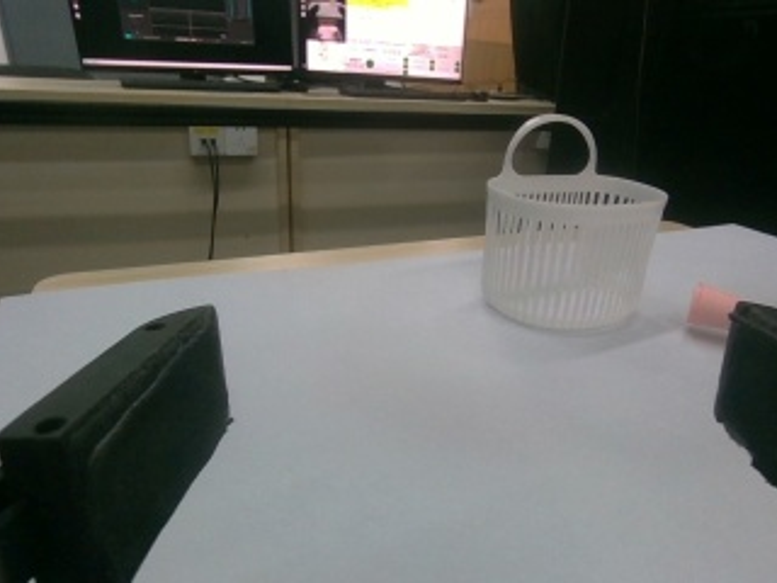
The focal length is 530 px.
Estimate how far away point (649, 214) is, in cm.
36.0
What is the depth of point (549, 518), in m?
0.22
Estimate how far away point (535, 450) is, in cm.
25.9
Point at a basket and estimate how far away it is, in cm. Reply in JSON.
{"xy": [564, 248], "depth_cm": 34.8}
